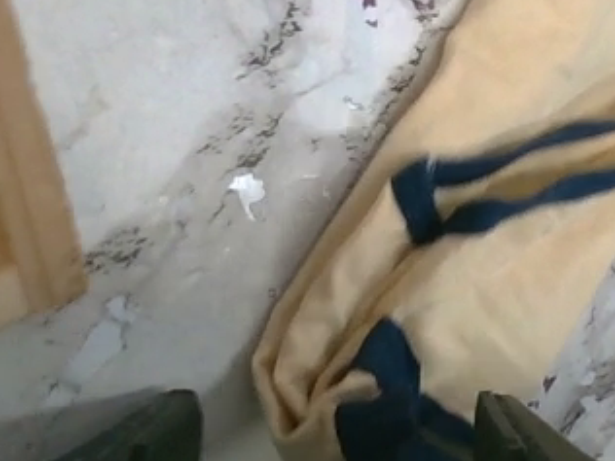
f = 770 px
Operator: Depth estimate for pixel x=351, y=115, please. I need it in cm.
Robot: 16.4 cm
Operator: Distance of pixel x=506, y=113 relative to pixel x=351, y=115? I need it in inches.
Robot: 1.6 in
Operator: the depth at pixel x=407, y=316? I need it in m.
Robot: 0.170 m
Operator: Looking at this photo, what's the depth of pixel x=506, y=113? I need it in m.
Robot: 0.181 m
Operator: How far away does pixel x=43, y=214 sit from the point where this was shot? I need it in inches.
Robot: 3.1 in
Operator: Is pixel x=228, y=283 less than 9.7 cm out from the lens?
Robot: No
